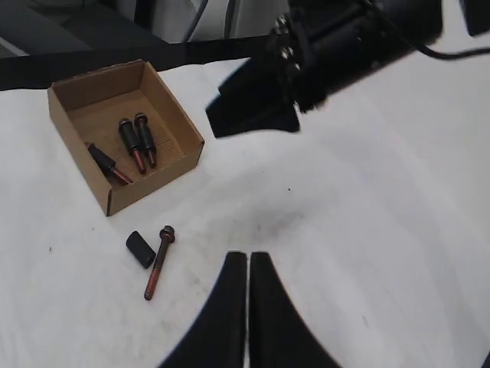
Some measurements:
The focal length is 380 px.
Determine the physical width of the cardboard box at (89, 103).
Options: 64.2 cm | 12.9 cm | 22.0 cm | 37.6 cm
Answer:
12.9 cm
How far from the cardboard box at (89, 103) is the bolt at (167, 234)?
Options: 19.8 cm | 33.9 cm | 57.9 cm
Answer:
19.8 cm
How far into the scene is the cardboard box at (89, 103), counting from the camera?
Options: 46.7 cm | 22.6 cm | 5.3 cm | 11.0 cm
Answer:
46.7 cm
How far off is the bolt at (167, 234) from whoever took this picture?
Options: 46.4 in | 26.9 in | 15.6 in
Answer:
15.6 in
